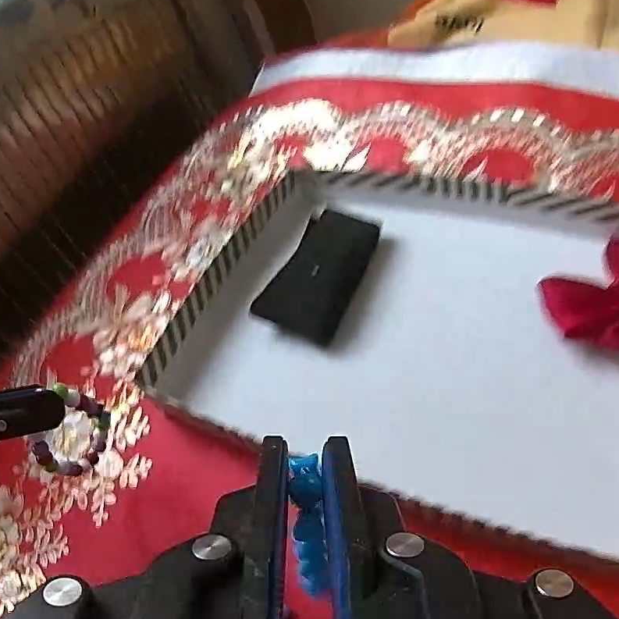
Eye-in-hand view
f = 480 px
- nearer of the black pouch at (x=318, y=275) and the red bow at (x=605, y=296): red bow
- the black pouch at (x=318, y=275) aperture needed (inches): 2
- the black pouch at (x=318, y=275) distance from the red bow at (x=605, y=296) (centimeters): 19
